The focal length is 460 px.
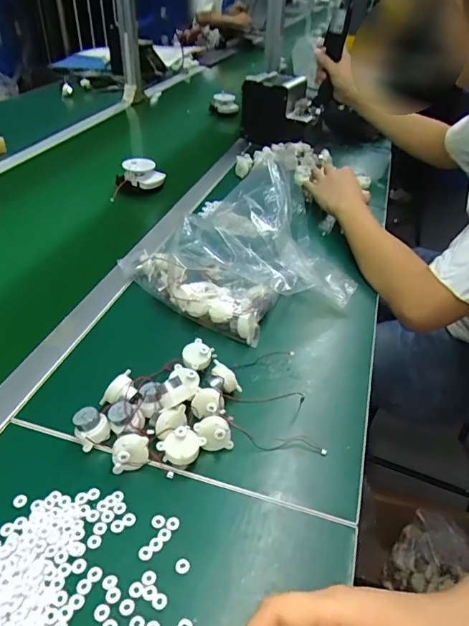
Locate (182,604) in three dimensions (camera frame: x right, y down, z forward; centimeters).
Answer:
(-3.9, 21.7, 34.1)

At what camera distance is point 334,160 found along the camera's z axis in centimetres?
107.4

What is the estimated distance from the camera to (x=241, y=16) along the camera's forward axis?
7.926ft

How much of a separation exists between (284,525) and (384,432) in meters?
1.123

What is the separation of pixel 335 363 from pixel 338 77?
0.745 meters

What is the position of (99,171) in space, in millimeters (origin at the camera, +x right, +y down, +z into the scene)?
(-418, -438, 1415)

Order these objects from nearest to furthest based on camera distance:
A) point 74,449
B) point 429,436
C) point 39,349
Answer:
point 74,449, point 39,349, point 429,436

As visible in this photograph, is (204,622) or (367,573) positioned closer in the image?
(204,622)

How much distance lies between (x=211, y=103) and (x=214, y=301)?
0.945 metres

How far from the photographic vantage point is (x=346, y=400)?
1.650 ft

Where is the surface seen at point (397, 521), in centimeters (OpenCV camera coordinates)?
(36.0, 45.9, 100.9)

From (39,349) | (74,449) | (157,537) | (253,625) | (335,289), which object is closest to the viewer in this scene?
(253,625)

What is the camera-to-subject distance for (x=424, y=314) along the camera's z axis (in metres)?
0.621

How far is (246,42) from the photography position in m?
2.175

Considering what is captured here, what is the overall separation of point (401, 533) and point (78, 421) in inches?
33.90

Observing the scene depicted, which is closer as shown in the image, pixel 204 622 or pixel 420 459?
pixel 204 622

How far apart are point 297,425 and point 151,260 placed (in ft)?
1.056

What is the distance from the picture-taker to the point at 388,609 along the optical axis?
0.263 m

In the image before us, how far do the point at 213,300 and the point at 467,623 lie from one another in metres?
0.395

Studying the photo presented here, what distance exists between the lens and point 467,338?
806 millimetres

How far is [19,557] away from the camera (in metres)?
0.351

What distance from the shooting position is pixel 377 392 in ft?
2.809

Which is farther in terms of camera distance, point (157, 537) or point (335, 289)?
point (335, 289)
